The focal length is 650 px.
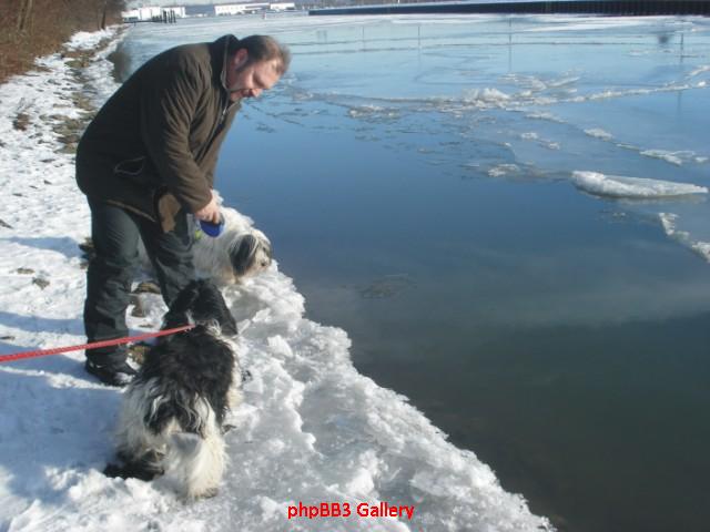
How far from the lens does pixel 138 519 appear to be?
101 inches

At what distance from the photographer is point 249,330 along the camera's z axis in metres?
4.49

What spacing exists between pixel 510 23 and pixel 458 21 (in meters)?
8.30

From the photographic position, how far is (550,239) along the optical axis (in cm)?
574

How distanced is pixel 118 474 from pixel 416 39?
1210 inches

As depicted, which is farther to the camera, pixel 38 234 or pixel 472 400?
pixel 38 234

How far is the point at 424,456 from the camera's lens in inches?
123

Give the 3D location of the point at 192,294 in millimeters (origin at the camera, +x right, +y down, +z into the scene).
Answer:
(-787, 137, 3143)

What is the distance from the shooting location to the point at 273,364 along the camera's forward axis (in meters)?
3.98

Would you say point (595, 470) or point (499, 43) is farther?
point (499, 43)

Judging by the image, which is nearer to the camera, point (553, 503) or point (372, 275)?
point (553, 503)

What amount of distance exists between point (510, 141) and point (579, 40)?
18688 mm

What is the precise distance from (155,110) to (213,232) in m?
0.69

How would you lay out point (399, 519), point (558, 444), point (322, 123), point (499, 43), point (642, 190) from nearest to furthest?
point (399, 519)
point (558, 444)
point (642, 190)
point (322, 123)
point (499, 43)

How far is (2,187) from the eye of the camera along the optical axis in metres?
7.12

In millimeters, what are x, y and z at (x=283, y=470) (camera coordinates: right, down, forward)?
(-327, 937, 2971)

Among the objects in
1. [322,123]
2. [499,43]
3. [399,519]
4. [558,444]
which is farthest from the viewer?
[499,43]

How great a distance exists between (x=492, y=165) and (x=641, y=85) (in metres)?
7.43

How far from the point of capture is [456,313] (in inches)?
181

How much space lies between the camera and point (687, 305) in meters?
4.48

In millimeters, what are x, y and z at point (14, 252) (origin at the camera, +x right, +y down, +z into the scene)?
(-2754, -112, 5258)

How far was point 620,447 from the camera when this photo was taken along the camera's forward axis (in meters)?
3.25

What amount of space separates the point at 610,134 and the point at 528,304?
588 cm
